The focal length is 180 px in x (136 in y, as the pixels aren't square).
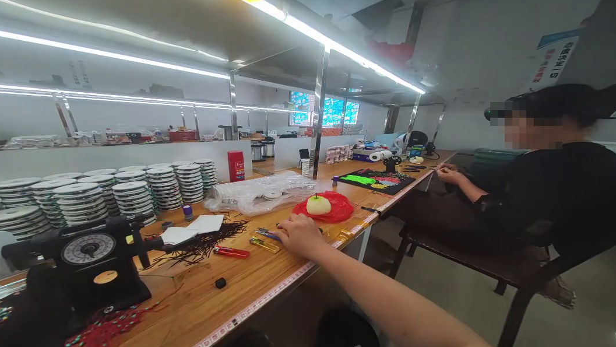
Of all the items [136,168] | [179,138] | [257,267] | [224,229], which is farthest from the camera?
[179,138]

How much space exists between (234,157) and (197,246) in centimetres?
46.7

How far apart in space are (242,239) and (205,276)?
119 mm

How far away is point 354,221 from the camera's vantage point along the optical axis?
0.579 m

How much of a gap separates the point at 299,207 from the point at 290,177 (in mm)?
202

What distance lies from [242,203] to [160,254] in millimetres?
225

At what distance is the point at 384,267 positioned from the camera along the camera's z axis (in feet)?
3.950

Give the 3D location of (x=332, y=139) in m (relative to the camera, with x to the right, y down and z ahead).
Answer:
(0.209, -0.403, 1.604)

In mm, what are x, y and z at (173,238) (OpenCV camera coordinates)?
(-319, 204, 427)

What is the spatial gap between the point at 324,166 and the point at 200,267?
1339 mm

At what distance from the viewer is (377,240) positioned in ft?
4.595

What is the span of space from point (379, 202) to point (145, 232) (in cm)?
74.3

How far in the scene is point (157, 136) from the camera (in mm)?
2397

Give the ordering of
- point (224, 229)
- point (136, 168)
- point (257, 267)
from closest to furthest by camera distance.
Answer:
point (257, 267)
point (224, 229)
point (136, 168)

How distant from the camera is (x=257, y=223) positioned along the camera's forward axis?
52.7cm

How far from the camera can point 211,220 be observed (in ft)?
1.670

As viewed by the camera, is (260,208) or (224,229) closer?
(224,229)

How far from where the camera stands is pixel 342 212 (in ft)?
1.949

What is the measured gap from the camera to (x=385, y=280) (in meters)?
0.313

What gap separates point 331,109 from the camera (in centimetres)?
406.6

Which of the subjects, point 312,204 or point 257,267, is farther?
point 312,204

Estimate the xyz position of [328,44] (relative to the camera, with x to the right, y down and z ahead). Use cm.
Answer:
(6.3, -53.0, 53.7)

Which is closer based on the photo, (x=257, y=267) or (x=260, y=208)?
(x=257, y=267)
